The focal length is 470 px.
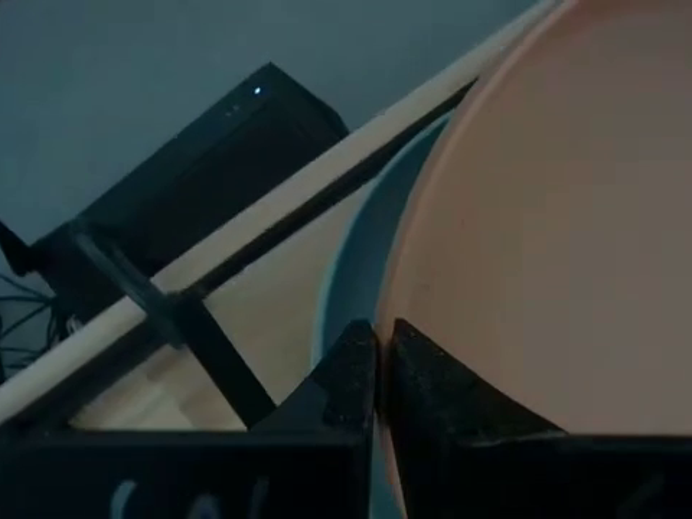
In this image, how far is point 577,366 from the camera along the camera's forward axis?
13.1cm

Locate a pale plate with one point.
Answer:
[351,267]

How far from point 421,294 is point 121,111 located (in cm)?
124.7

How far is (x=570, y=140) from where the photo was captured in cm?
11.9

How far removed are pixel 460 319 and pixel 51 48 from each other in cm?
140.0

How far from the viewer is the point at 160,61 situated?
3.860ft

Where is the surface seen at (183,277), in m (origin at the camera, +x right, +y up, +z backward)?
(-0.104, -0.012, -0.297)

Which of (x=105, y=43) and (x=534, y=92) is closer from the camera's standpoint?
(x=534, y=92)

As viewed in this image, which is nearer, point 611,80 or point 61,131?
point 611,80

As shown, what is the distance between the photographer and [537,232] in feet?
0.41

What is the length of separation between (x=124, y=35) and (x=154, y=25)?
0.263 ft

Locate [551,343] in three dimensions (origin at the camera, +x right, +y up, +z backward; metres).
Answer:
(0.057, -0.023, -0.128)

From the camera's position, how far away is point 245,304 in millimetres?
300

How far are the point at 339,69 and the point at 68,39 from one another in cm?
68.7

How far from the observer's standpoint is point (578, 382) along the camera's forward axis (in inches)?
5.20

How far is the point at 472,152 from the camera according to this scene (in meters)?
0.12

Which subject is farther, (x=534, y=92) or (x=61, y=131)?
(x=61, y=131)

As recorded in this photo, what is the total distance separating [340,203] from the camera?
313 mm
